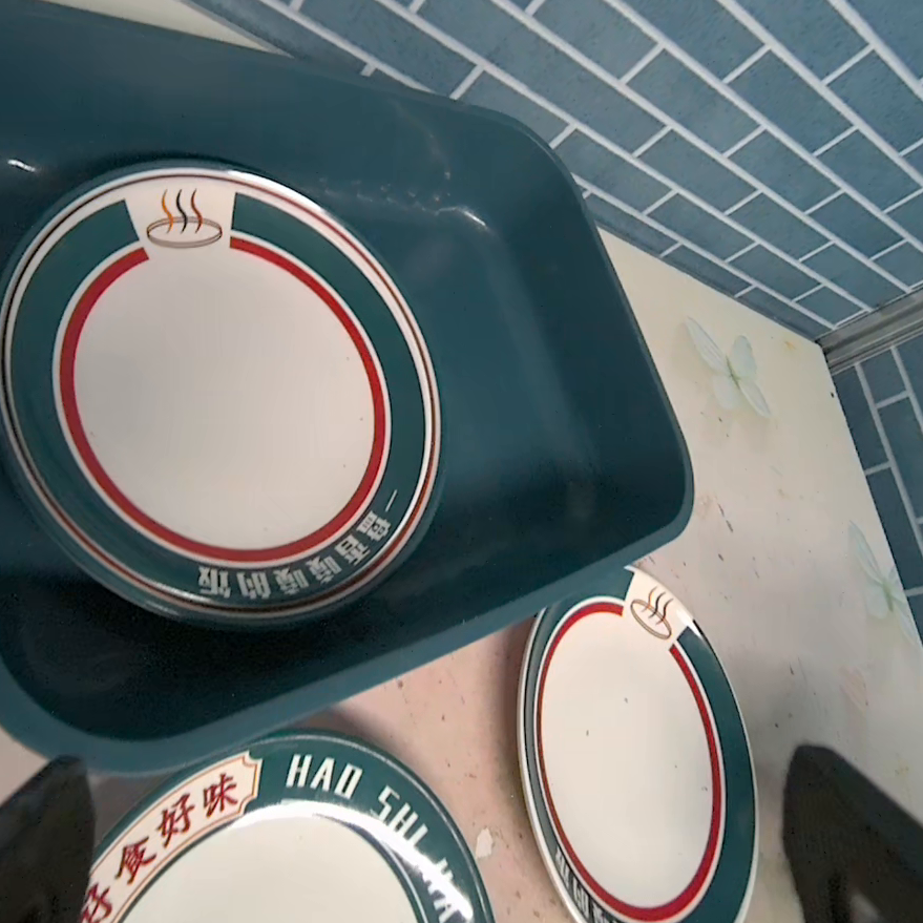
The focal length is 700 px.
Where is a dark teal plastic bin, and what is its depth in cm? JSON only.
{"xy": [18, 93], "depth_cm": 27.4}
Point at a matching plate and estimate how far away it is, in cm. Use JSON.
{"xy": [207, 364], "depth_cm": 30.9}
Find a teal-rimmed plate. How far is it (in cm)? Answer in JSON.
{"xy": [634, 746], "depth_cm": 38.6}
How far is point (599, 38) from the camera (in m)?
0.475
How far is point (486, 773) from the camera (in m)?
0.330
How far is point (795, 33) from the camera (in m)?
0.481
